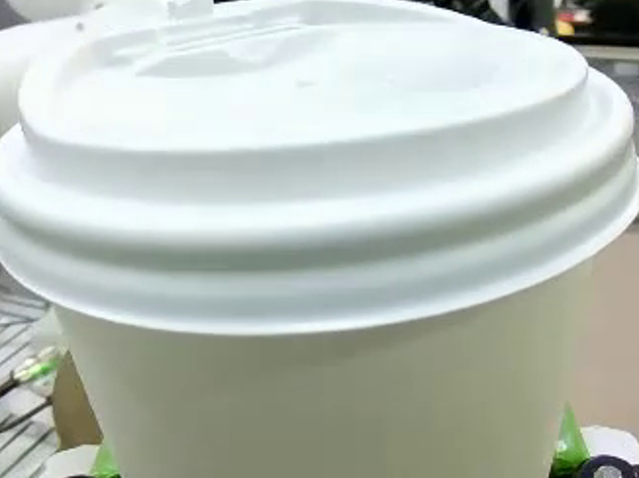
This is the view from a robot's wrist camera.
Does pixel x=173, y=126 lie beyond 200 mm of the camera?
no

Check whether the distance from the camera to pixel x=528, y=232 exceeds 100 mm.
no

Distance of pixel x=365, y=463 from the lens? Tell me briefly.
Roughly 79 mm from the viewpoint.

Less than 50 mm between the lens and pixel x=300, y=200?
no

